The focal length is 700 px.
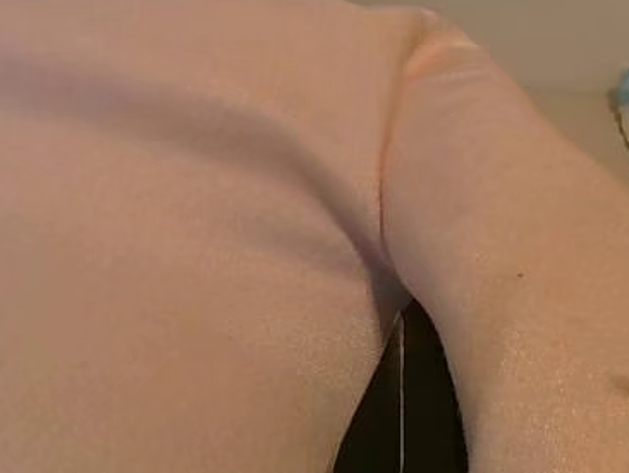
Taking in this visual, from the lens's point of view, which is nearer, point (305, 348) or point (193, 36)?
point (305, 348)

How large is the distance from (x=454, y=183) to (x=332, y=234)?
0.077 feet

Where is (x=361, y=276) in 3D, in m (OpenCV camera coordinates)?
(0.007, 0.006, 0.109)

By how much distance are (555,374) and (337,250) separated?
0.050 meters

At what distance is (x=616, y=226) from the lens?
0.296ft

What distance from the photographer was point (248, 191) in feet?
0.376

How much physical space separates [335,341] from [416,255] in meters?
0.018

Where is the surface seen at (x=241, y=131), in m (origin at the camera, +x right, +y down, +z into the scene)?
(-0.012, -0.018, 0.118)

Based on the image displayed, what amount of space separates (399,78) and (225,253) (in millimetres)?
48

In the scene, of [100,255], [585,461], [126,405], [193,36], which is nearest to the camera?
[585,461]

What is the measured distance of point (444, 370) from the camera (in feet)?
0.261

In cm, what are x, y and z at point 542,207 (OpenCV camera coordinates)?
(3.0, -0.4, 9.0)

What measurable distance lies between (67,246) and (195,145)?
26 millimetres

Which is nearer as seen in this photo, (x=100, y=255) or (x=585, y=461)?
(x=585, y=461)

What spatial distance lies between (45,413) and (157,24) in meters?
0.075

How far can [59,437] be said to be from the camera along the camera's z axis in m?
0.080

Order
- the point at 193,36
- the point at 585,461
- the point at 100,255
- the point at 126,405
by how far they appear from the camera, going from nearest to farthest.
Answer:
1. the point at 585,461
2. the point at 126,405
3. the point at 100,255
4. the point at 193,36

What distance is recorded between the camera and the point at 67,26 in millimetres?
129

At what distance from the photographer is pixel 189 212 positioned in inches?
4.40

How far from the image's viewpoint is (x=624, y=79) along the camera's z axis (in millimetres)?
895

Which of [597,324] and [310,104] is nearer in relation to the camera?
[597,324]

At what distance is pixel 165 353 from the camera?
91 millimetres

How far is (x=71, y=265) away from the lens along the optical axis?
0.102 metres
